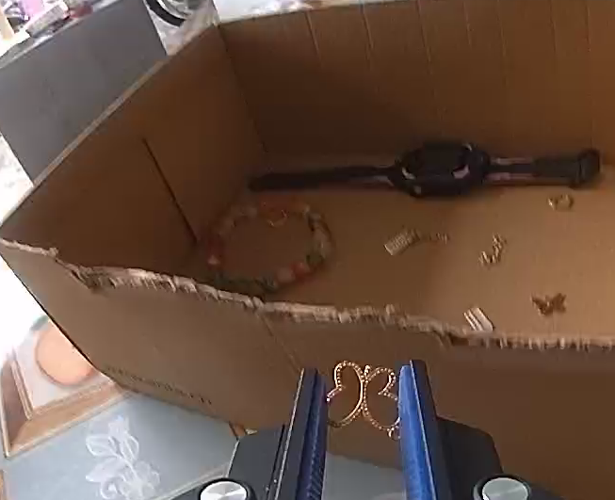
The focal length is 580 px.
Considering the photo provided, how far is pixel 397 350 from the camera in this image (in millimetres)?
156

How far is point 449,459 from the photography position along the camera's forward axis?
91 millimetres

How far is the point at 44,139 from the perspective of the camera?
1.57 meters

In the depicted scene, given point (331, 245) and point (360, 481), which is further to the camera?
point (331, 245)

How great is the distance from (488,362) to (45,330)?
322 millimetres

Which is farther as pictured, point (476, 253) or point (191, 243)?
point (191, 243)

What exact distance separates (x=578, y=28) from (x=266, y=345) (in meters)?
0.23

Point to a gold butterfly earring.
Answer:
(361,380)

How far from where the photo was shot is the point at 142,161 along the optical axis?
0.33 metres

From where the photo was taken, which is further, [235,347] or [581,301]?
[581,301]

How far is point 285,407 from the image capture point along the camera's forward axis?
225 millimetres

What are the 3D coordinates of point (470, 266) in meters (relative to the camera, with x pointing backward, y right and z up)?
(-0.299, 0.086, -0.009)

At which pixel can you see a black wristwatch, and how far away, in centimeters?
(445, 169), 34.1 centimeters

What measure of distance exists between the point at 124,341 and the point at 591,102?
0.914 feet

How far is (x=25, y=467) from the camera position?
288mm

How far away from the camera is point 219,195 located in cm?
39.6

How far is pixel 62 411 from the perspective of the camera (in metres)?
0.31

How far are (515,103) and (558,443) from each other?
0.731 ft

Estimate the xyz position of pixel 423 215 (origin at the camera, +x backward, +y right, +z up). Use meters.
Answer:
(-0.338, 0.068, 0.021)
